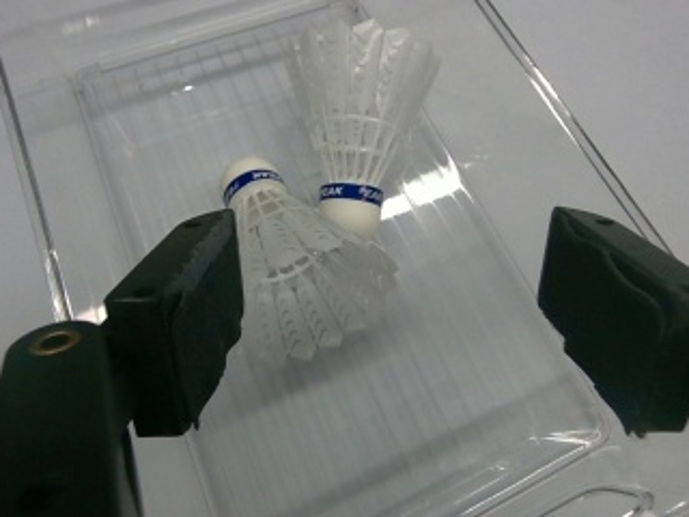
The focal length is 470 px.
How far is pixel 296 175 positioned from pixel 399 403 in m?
0.11

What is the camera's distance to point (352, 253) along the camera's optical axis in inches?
6.77

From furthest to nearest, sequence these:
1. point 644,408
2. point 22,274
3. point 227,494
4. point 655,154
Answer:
point 655,154, point 22,274, point 227,494, point 644,408

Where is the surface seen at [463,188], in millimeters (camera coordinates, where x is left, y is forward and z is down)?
(-57, 220, -33)

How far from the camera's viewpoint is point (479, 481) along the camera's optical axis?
0.575 ft

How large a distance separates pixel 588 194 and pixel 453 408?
0.405ft

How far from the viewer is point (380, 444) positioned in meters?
0.18

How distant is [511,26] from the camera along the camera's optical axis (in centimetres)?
25.9

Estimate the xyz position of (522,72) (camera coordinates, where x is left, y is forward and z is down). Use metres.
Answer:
(-0.096, 0.248, -0.100)

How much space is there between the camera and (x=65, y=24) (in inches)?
9.71

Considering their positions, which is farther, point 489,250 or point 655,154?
point 655,154

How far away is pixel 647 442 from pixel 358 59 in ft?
0.62

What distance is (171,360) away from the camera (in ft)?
0.24

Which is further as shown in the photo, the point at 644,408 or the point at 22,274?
the point at 22,274

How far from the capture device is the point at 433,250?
20.8 cm

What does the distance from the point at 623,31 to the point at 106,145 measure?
0.940 ft

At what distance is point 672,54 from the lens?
0.26 metres

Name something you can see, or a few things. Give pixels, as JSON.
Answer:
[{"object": "clear tray", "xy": [504, 421]}]
